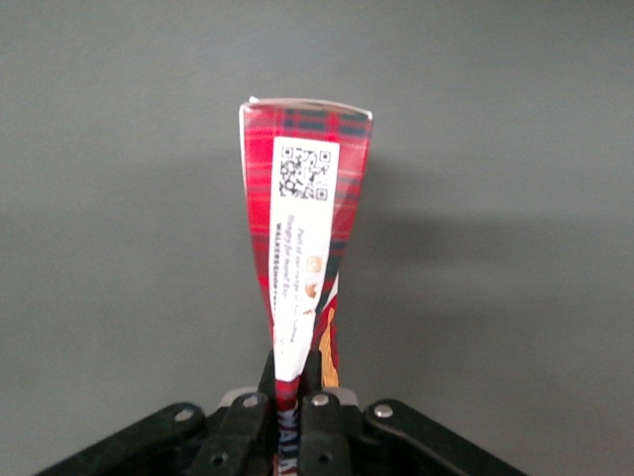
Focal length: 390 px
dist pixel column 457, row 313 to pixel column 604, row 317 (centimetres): 10.6
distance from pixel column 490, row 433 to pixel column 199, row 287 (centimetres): 25.3
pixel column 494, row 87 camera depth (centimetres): 24.5
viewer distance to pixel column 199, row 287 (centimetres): 28.2
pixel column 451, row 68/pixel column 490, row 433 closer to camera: pixel column 451, row 68
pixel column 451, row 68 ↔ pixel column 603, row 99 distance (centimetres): 10.0
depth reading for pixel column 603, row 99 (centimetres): 24.4
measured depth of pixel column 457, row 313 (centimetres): 27.9
